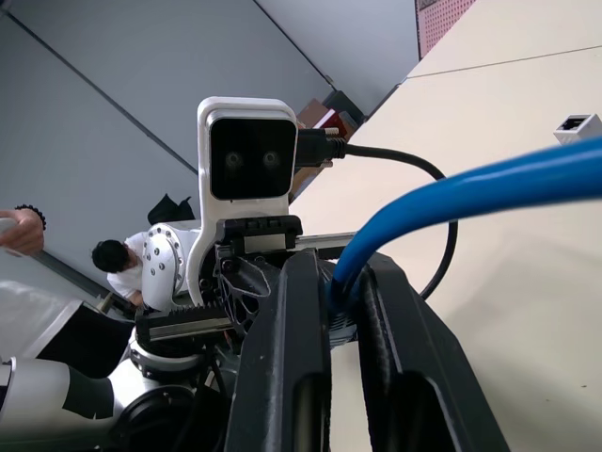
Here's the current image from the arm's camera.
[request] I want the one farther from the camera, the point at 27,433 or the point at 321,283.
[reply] The point at 27,433.
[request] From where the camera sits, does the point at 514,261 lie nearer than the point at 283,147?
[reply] No.
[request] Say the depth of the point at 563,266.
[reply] 218 millimetres.
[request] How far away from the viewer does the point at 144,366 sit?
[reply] 289 millimetres.
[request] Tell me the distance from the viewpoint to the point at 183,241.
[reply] 239 millimetres.
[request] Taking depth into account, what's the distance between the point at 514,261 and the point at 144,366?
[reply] 282 millimetres.
